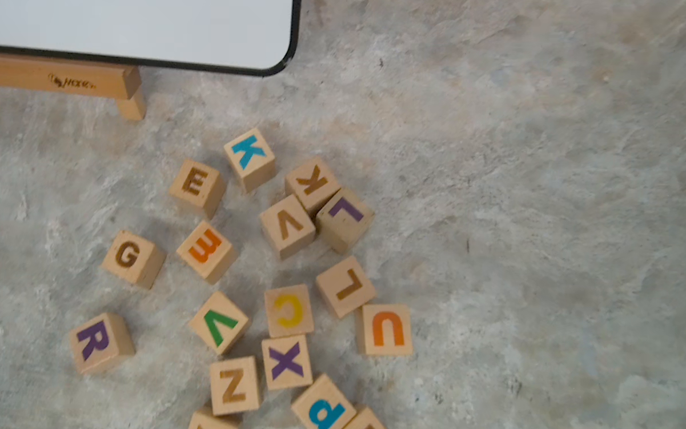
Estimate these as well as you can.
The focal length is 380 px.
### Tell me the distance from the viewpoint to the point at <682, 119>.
approximately 366 millimetres

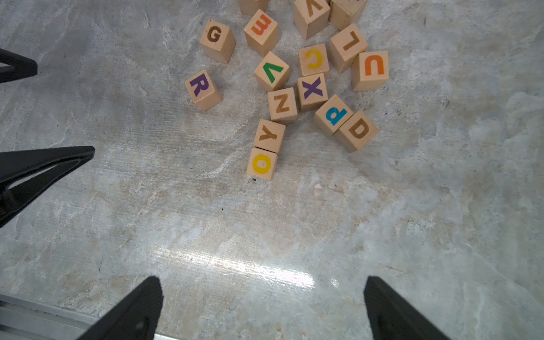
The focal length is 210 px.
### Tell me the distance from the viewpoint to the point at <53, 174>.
approximately 173 millimetres

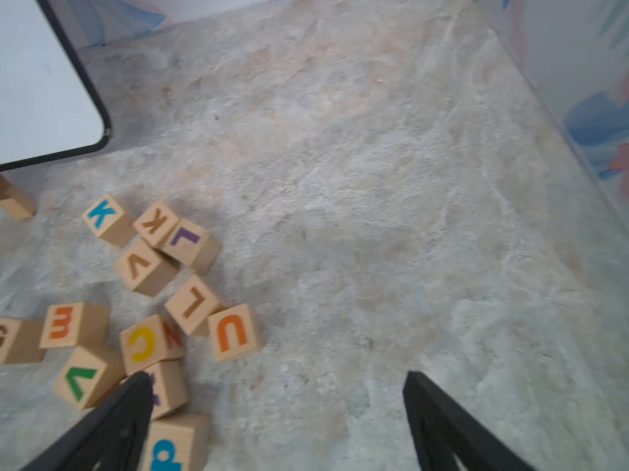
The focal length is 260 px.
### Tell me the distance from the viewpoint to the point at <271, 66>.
approximately 303 millimetres

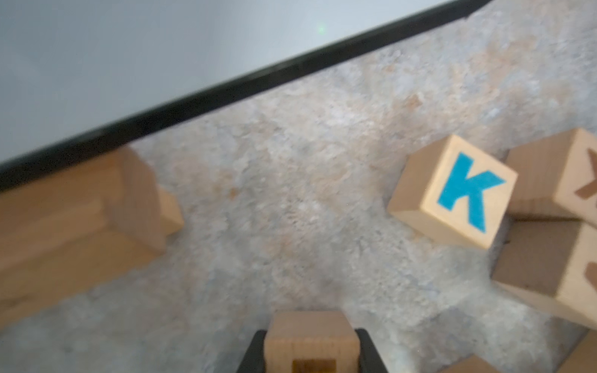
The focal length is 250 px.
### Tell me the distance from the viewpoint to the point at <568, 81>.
approximately 128 millimetres

